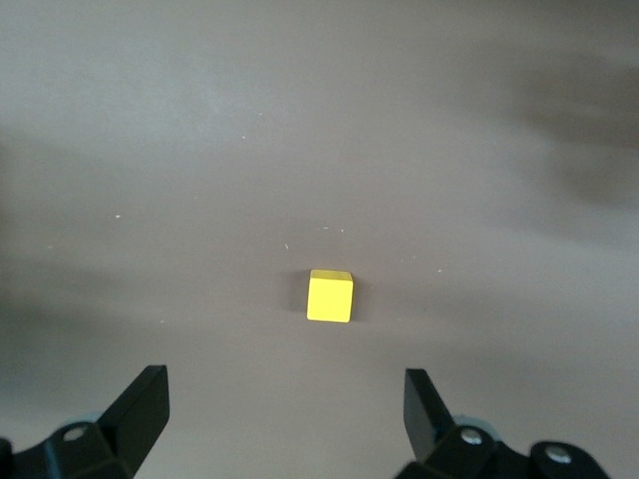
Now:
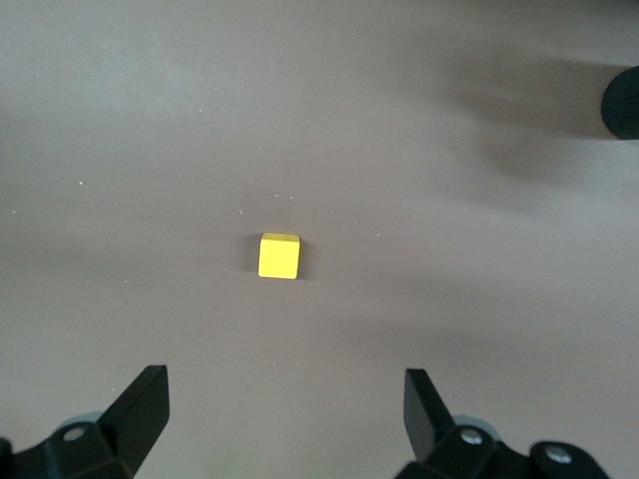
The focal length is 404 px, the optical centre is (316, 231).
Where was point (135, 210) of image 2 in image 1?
[174, 245]
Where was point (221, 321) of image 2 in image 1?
[264, 366]
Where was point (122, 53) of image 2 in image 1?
[162, 79]
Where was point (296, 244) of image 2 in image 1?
[349, 283]
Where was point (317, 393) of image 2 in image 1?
[371, 448]
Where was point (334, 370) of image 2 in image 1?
[390, 422]
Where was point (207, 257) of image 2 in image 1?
[250, 296]
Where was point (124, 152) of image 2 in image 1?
[162, 183]
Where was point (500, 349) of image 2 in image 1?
[583, 401]
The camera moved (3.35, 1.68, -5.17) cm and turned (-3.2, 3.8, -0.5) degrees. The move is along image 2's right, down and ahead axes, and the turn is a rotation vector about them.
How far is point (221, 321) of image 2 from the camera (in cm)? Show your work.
In image 1: (264, 366)
Lens distortion: small
Corrected for the turn = (264, 366) rotated by (3.2, -3.8, 0.5) degrees = (237, 342)
Shift in y = 342 − 321 = 21 px
Pixels from centre = 342 − 231 = 111 px
Depth = (focal length × move down − pixels from centre × move ahead) / shift = (404 × 1.68 − 111 × (-5.17)) / 21 = (678.72 − (-573.87)) / 21 = 1252.59 / 21 = 59.6 cm
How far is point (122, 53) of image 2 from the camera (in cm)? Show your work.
In image 1: (162, 79)
Lens distortion: small
Corrected for the turn = (162, 79) rotated by (3.2, -3.8, 0.5) degrees = (128, 46)
Shift in y = 46 − 53 = -7 px, too small to triangulate
Depth by eye ≈ 51.8 cm
